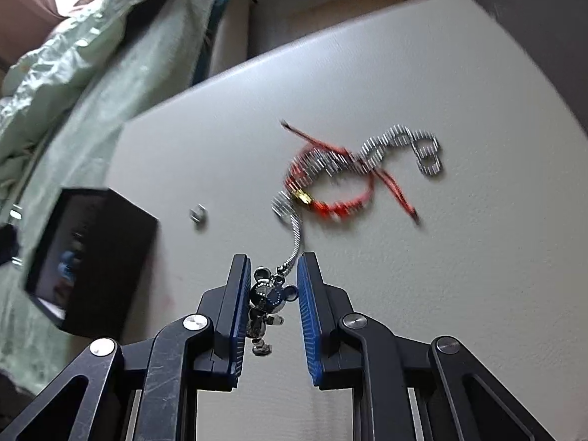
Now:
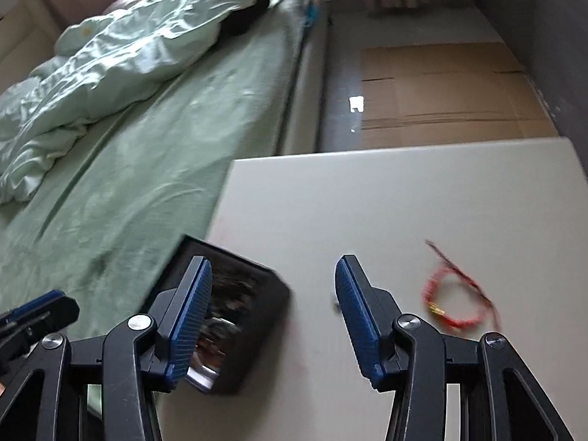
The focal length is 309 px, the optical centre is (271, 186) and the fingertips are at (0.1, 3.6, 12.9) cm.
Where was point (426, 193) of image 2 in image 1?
[288, 83]
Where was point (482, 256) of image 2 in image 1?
[355, 119]
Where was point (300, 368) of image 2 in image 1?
[168, 299]
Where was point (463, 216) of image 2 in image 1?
[330, 90]
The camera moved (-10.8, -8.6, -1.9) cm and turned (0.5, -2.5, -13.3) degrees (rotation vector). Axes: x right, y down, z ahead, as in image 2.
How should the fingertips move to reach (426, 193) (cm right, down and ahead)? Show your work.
Match in image 1: (288, 83)
Lens distortion: too large to triangulate
Depth ≈ 27.6 cm
Right of the camera ≈ 15.2 cm
Down from the camera ≈ 0.7 cm
From the fingertips = (right, down, depth) - fingertips = (15.2, 0.7, 27.6) - (0.1, 3.6, 12.9) = (15.1, -2.9, 14.7) cm
If I closed now, would that point be between the fingertips? no
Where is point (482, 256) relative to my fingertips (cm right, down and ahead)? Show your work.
Match in image 1: (355, 119)
Lens distortion: too large to triangulate
Depth ≈ 21.8 cm
Right of the camera ≈ 18.4 cm
Down from the camera ≈ 6.1 cm
From the fingertips = (right, down, depth) - fingertips = (18.4, 6.1, 21.8) - (0.1, 3.6, 12.9) = (18.3, 2.5, 8.9) cm
If I closed now, would that point be between the fingertips? no
